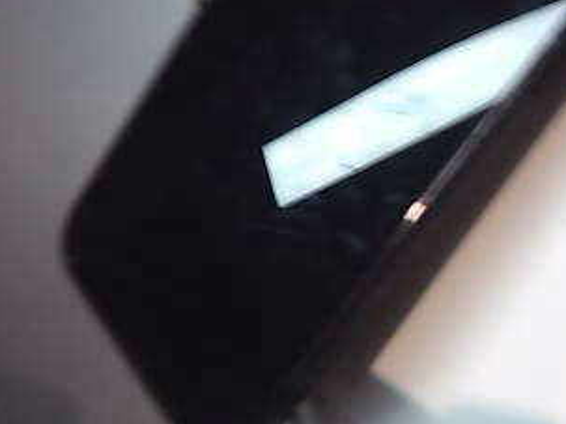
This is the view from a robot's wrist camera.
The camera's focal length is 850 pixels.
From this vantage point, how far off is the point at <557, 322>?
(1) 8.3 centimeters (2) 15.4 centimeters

(2) 15.4 centimeters

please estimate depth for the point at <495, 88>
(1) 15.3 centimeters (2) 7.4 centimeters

(1) 15.3 centimeters

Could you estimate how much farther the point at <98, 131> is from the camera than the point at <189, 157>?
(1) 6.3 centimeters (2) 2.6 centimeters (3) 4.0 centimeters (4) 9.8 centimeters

(3) 4.0 centimeters

